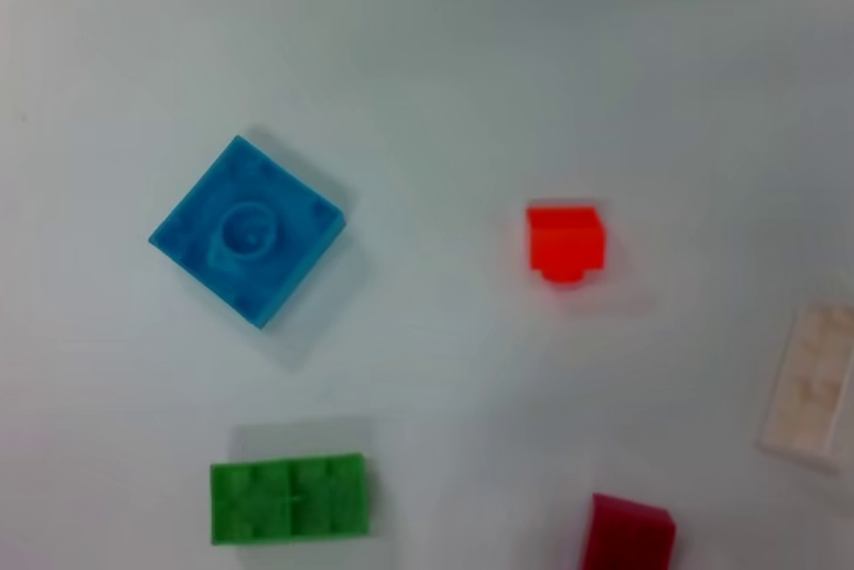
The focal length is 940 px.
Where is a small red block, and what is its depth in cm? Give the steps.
Pixel: (568, 240)
Edges: (566, 204), (566, 285)
Size in the image = 285 - 204 = 81 px
Physical size ≈ 1.8 cm
Distance from the camera = focal length * physical size / size in the image = 940 * 1.8 / 81 = 20.9 cm
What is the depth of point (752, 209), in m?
0.211
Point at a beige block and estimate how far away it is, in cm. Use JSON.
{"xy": [809, 380], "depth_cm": 19.1}
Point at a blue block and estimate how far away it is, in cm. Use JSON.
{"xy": [248, 231], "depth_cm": 21.0}
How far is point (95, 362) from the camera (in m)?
0.214
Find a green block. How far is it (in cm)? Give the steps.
Pixel: (290, 500)
Edges: (211, 505), (368, 494)
Size in the image = sqrt((368 - 211)^2 + (505 - 494)^2) = 157 px
Physical size ≈ 3.2 cm
Distance from the camera = focal length * physical size / size in the image = 940 * 3.2 / 157 = 19.2 cm
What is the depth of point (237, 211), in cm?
21.1
